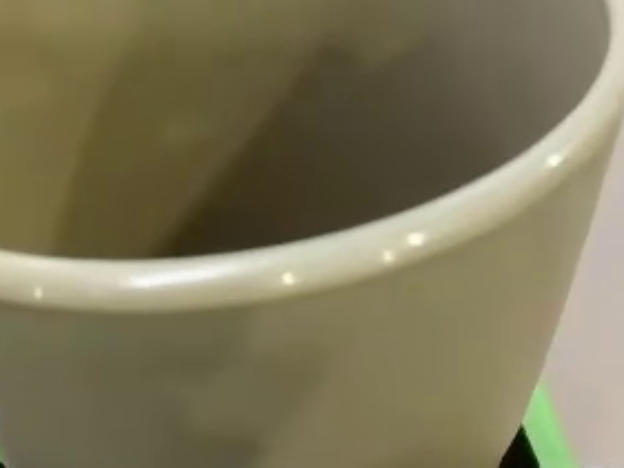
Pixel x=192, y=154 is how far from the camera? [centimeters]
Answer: 12.7 cm
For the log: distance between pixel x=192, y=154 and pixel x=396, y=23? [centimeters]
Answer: 3.9 cm
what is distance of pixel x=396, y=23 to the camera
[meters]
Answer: 0.111 m
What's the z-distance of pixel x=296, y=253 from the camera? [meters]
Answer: 0.061 m
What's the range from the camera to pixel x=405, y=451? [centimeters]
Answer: 7.6 cm
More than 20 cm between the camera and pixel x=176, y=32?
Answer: No
